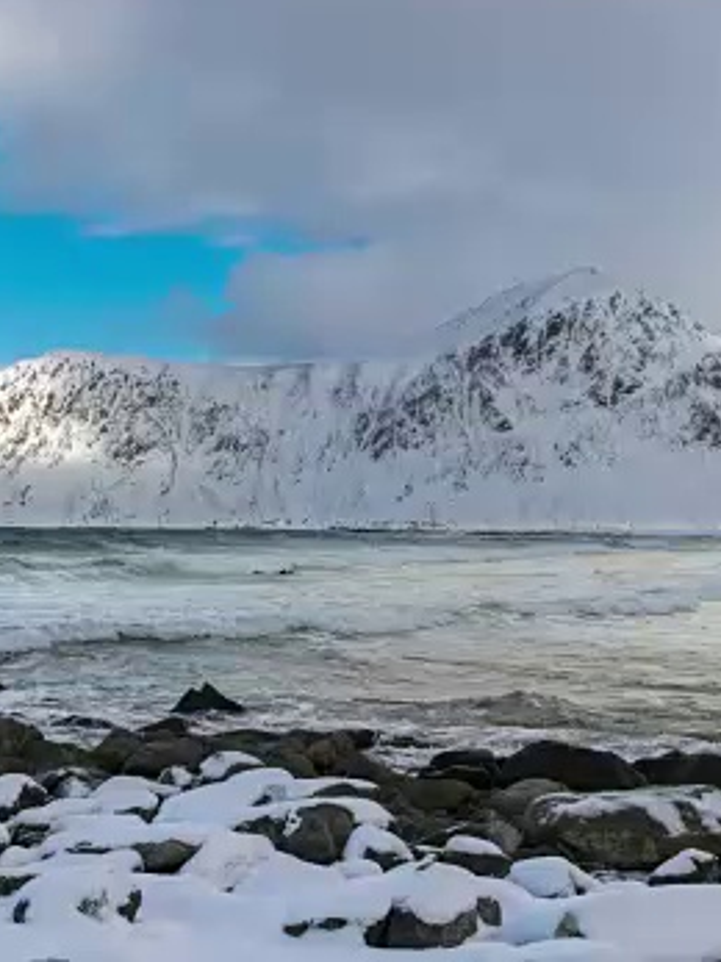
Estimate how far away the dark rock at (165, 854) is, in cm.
718.8
